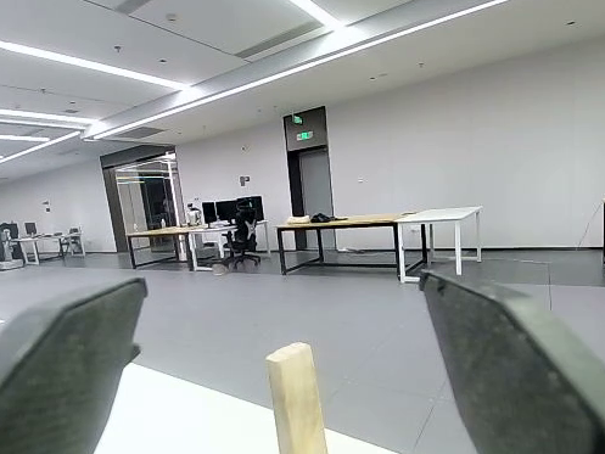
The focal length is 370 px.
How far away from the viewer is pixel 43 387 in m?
0.059

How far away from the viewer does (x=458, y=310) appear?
7.9cm

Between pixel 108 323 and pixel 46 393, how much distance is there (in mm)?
20

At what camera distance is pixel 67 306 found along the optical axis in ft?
0.221

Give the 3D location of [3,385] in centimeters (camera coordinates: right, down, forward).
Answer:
(-4.4, 2.3, 5.2)

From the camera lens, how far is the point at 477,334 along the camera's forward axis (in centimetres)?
7.2

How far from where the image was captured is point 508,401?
63 millimetres

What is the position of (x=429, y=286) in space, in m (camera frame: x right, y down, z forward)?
(0.033, 0.016, 0.096)

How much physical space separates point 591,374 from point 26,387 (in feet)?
0.284

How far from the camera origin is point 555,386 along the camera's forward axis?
5.5 cm

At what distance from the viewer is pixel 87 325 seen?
0.232 feet

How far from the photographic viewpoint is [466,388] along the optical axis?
0.076 meters

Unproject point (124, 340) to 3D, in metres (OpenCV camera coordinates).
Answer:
(-0.042, 0.027, 0.085)

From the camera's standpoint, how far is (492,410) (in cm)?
6.7
